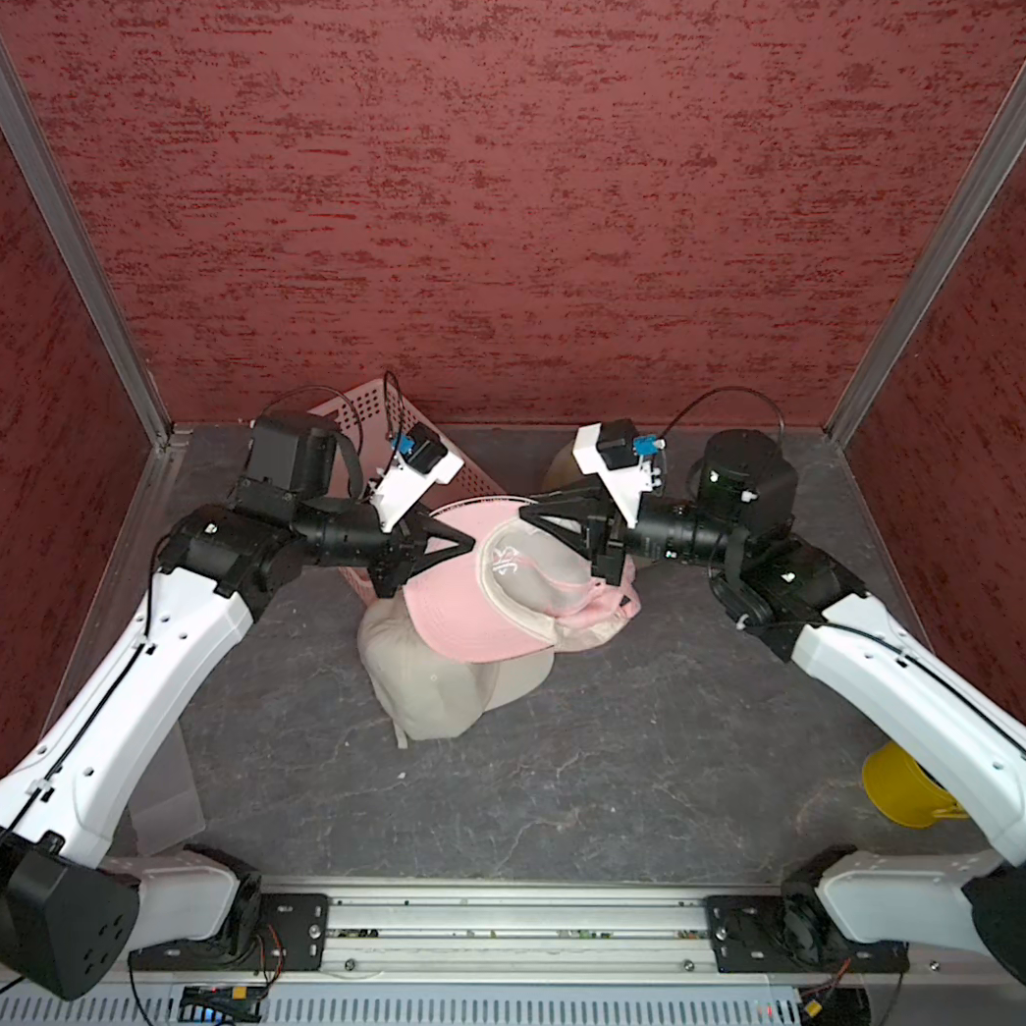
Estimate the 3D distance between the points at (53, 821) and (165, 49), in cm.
81.1
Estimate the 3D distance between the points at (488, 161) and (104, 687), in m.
0.757
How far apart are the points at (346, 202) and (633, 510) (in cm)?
60.9
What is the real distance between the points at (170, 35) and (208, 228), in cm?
23.6
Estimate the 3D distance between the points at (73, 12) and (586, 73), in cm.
57.5
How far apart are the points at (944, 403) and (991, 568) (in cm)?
24.4
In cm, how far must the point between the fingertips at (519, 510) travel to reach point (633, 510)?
11.1
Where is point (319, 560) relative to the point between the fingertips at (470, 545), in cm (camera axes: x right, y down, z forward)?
-12.8, 0.6, -8.9
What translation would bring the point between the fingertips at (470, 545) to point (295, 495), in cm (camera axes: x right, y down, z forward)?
-13.5, -4.9, -14.2
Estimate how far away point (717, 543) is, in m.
0.570
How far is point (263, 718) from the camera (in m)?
0.908
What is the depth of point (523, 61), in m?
0.812
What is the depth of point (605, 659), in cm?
96.5
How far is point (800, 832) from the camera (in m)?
0.827
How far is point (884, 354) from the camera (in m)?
1.121
